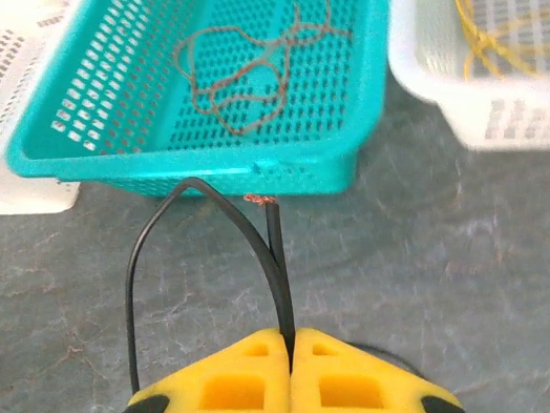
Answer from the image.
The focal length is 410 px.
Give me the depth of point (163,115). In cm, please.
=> Roughly 40.3 cm.
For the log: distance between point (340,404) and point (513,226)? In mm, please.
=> Roughly 226 mm.
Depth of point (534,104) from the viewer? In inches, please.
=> Roughly 6.8 in.
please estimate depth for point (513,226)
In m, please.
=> Roughly 0.250 m.
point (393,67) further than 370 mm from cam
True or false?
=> False.
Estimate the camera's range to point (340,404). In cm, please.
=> Roughly 7.2 cm.
